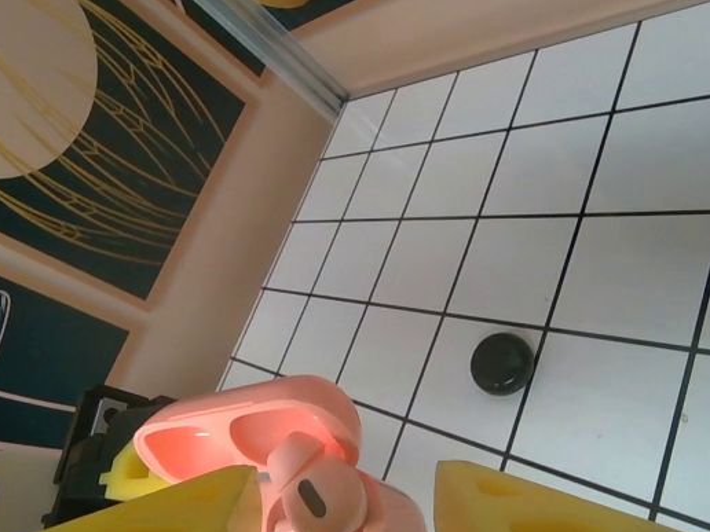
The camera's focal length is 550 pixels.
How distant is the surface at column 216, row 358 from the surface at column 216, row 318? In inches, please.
The distance is about 2.2 inches.
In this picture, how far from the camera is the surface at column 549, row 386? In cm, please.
I'd estimate 39.5 centimeters.
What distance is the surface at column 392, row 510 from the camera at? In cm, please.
Depth: 10.3 centimeters.
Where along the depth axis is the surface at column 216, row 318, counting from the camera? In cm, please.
The camera is 75.0 centimeters from the surface at column 216, row 318.
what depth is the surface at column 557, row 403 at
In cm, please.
About 38.6 centimeters from the camera.
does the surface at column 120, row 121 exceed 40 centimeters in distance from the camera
Yes.
